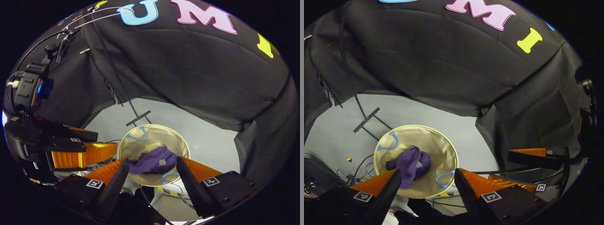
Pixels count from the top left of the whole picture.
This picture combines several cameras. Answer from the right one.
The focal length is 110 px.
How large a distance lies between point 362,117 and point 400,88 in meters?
0.414

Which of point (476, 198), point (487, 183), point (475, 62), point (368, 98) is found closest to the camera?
point (476, 198)

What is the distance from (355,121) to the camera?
2.057ft

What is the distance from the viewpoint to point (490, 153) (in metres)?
1.030

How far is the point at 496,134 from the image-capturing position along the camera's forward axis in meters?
1.029

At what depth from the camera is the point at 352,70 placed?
19.94 inches

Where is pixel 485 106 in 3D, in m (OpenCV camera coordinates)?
(0.305, -0.067, 1.032)

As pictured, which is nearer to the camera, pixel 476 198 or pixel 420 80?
pixel 476 198

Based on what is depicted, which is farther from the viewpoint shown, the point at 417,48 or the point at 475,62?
the point at 475,62

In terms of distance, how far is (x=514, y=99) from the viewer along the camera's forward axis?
89.6 cm

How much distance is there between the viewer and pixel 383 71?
0.618m

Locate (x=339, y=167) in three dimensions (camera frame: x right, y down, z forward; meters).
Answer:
(-0.731, 0.421, 0.347)

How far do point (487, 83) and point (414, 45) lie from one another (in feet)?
1.887

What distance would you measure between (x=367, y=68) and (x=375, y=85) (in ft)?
0.617

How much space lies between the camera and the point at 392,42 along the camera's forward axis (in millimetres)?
456

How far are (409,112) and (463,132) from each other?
507 millimetres

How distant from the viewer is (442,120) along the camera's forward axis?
0.947m
